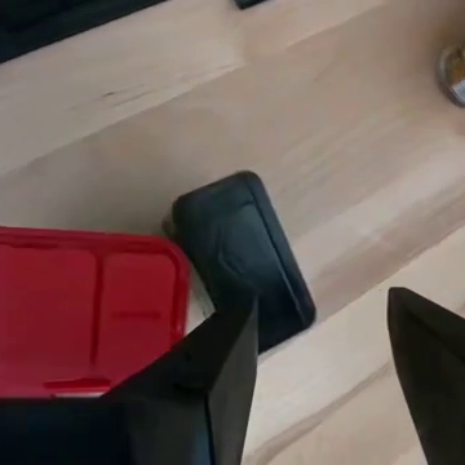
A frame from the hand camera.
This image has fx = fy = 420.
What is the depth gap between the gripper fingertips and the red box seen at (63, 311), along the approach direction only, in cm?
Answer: Estimated 0.9 centimetres.
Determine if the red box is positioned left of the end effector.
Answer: Yep
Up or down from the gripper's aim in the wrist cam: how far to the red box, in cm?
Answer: You need 0.8 centimetres down.
